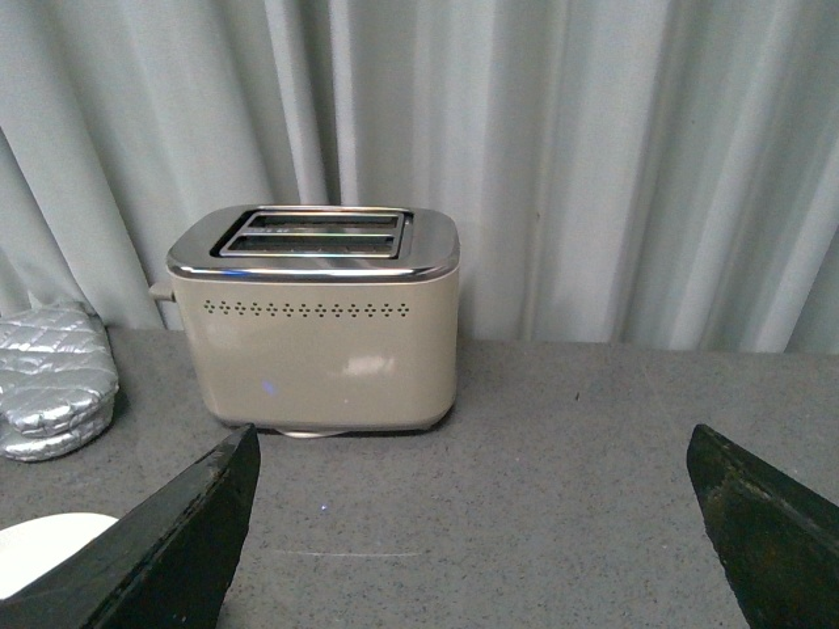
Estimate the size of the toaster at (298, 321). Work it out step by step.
True size ≈ 23.5 cm
Edges: (182, 321), (456, 321)
Size in the image = 456 − 182 = 274 px
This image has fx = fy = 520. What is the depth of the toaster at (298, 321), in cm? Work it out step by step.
Depth = focal length × true size / size in the image = 520 × 23.5 / 274 = 44.6 cm
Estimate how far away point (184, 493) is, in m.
0.077
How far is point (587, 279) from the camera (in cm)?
62.2
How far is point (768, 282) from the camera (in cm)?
63.0
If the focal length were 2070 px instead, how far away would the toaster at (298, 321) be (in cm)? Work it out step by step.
Depth = focal length × true size / size in the image = 2070 × 23.5 / 274 = 177.5 cm
